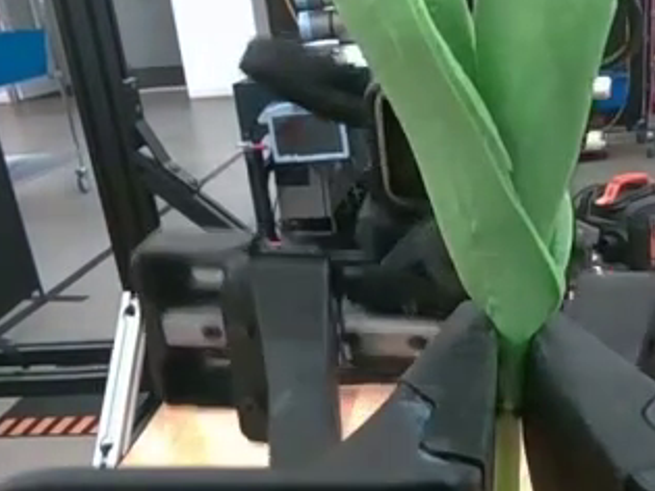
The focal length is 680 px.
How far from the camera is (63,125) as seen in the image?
515.8 cm

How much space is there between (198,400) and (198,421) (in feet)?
1.421

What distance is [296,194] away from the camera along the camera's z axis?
291.6 centimetres

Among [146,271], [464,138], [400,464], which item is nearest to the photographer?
[400,464]

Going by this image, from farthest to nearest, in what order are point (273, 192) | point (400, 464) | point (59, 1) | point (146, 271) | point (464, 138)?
point (273, 192)
point (59, 1)
point (146, 271)
point (464, 138)
point (400, 464)

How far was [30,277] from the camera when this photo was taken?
10.471ft

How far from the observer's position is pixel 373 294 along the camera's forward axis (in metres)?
0.194

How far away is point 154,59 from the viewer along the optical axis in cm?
496.0

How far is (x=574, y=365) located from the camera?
0.257ft

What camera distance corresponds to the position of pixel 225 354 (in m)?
0.208

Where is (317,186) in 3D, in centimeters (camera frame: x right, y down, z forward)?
(-3.2, -25.2, 290.0)

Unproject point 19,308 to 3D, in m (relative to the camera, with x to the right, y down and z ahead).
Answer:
(-1.265, 0.260, 3.117)

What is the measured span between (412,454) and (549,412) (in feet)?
0.091

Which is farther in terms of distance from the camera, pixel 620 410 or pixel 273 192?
pixel 273 192

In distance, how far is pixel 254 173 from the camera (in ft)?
9.715

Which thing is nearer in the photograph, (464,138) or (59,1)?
(464,138)

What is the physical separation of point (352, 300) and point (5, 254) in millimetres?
3135

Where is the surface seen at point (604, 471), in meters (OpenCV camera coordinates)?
(0.027, 0.022, 0.063)

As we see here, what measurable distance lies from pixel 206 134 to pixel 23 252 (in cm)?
177.1

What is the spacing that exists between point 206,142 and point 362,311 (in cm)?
445.5

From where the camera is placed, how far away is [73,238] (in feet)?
12.570

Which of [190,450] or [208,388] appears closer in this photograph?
[208,388]
